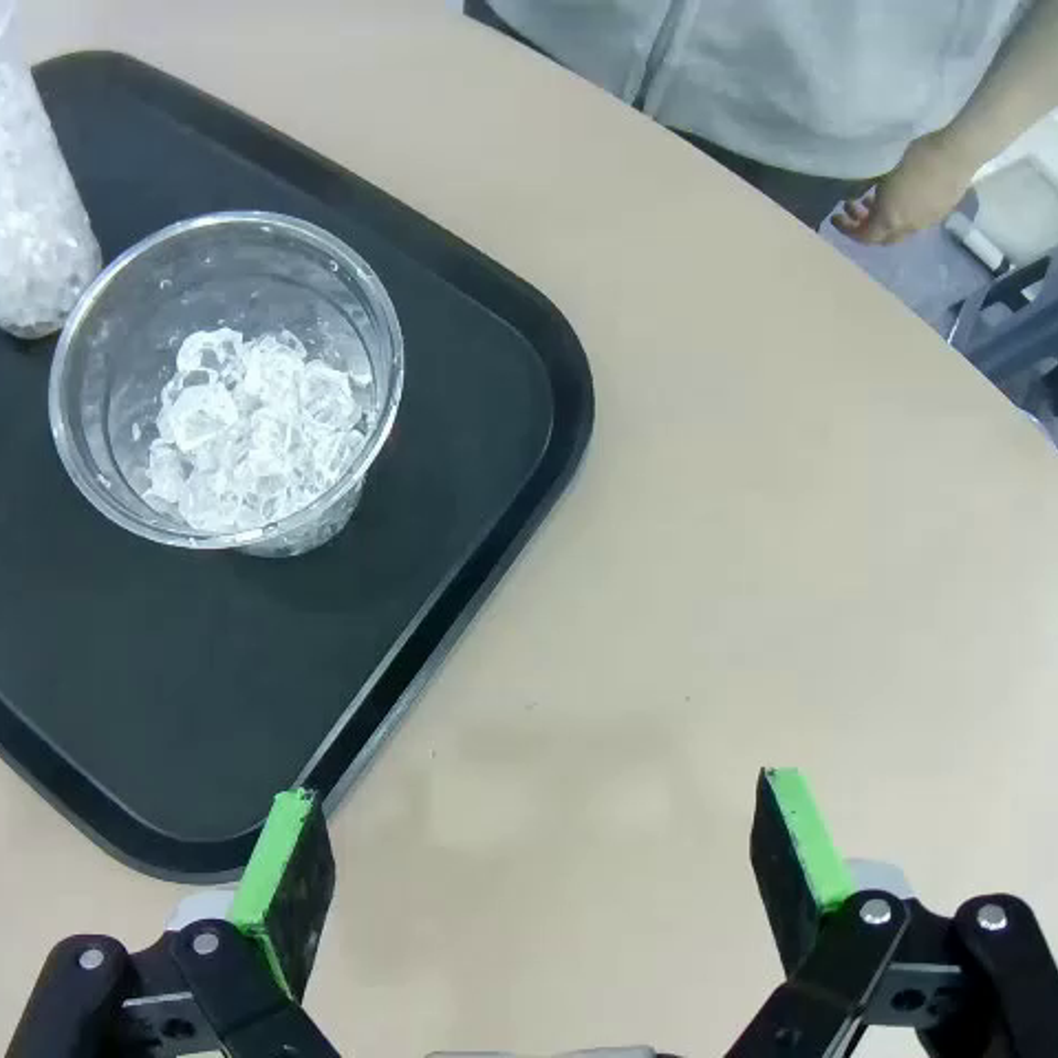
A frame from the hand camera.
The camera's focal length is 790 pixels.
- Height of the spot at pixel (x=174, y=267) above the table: 10.4 cm.
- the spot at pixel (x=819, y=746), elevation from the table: 0.0 cm.
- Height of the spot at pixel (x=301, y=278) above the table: 9.6 cm.
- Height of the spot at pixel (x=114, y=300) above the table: 10.7 cm.
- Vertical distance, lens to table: 28.7 cm.
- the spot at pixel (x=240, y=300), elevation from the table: 8.6 cm.
